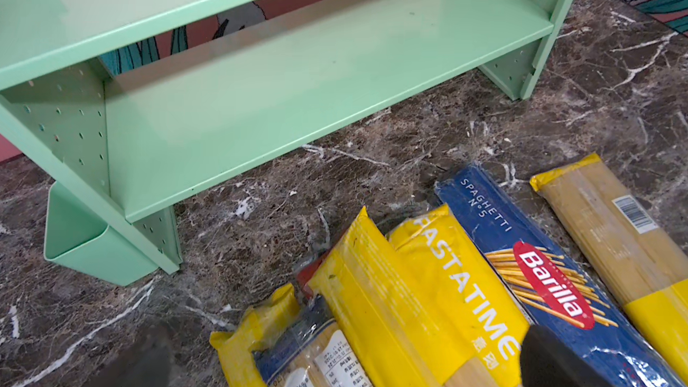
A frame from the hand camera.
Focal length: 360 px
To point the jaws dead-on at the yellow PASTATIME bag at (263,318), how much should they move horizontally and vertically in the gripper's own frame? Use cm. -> Left: 7.4 centimetres; down: 21.1 centimetres
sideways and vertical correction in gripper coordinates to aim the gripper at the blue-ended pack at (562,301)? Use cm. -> Right: 19.7 centimetres; down: 17.1 centimetres
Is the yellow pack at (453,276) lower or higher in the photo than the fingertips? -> Higher
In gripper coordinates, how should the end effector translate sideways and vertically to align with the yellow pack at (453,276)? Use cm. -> Right: 10.0 centimetres; down: 15.1 centimetres
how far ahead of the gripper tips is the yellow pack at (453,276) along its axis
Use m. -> 0.166 metres
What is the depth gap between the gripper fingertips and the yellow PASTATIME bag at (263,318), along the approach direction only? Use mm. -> 177 millimetres
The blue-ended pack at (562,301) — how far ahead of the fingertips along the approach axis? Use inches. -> 6.2 inches
